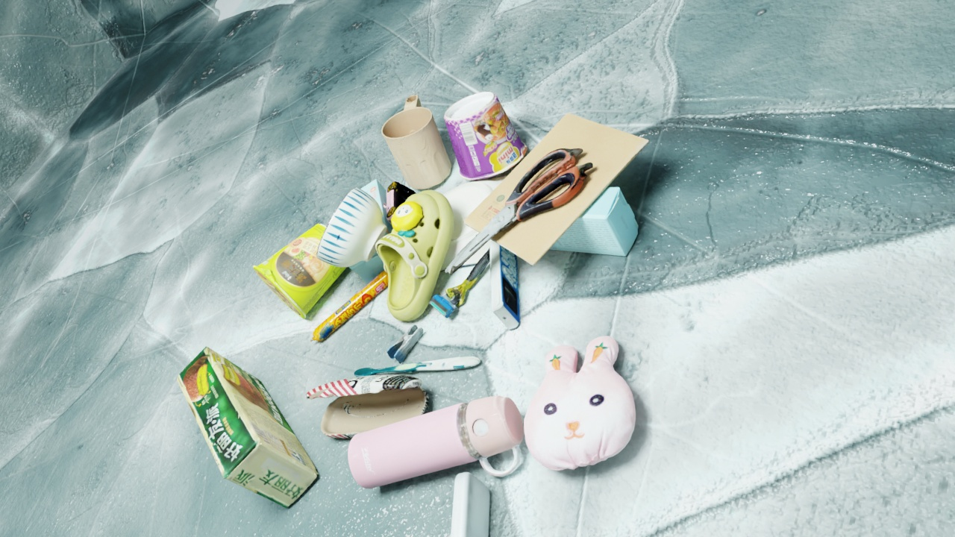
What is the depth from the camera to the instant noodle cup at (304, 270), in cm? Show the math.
Edges: (257, 273), (325, 227)
Physical size across the line of sight ≈ 12.9 cm
Size in the image = sqrt((325 - 257)^2 + (273 - 227)^2) = 82 px
Focal length ≈ 680 px
Depth = focal length * physical size / size in the image = 680 * 12.9 / 82 = 107.0 cm
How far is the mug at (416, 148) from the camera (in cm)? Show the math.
Edges: (404, 102), (444, 180)
Physical size across the line of sight ≈ 14.2 cm
Size in the image = sqrt((444 - 404)^2 + (180 - 102)^2) = 88 px
Depth = focal length * physical size / size in the image = 680 * 14.2 / 88 = 109.7 cm
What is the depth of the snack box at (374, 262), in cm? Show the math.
Edges: (380, 181), (364, 281)
Physical size across the line of sight ≈ 16.1 cm
Size in the image = sqrt((380 - 364)^2 + (281 - 181)^2) = 101 px
Depth = focal length * physical size / size in the image = 680 * 16.1 / 101 = 108.4 cm
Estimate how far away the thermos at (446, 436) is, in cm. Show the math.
Edges: (347, 450), (523, 435)
Physical size across the line of sight ≈ 19.9 cm
Size in the image = sqrt((523 - 347)^2 + (450 - 435)^2) = 177 px
Depth = focal length * physical size / size in the image = 680 * 19.9 / 177 = 76.5 cm
